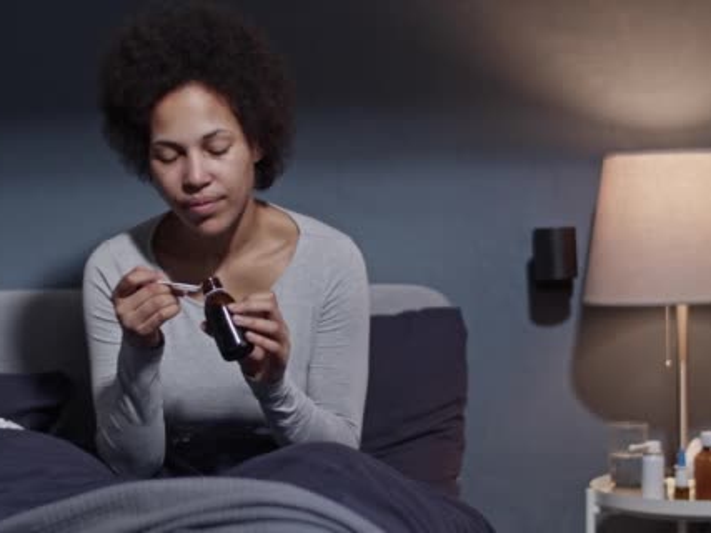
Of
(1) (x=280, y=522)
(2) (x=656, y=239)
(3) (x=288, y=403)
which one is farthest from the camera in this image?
(2) (x=656, y=239)

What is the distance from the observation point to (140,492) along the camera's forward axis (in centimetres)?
148

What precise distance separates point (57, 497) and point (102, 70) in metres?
0.89

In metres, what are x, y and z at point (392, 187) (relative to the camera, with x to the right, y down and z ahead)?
(0.08, -0.17, 2.92)

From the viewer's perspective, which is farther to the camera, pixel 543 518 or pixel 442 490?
pixel 543 518

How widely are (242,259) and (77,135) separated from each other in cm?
81

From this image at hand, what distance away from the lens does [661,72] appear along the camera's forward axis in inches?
112

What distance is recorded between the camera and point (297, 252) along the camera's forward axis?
2.35 metres

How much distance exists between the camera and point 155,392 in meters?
2.08

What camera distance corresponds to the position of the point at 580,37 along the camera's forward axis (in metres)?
2.87

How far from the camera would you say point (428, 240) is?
9.58ft

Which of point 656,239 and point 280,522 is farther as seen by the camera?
point 656,239

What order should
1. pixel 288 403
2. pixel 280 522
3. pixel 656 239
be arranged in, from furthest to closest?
pixel 656 239 > pixel 288 403 > pixel 280 522

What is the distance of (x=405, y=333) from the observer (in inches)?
104

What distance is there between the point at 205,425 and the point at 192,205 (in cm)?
41

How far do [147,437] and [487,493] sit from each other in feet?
3.37

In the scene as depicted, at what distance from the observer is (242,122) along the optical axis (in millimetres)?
2242

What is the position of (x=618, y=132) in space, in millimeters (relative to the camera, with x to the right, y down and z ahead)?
(568, -290, 2866)

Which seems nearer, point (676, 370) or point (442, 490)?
point (442, 490)

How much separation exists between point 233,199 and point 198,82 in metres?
0.22

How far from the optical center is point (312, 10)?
9.63 feet

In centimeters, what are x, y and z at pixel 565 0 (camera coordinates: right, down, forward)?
(45, -57, 287)

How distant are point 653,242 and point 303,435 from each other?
0.86m
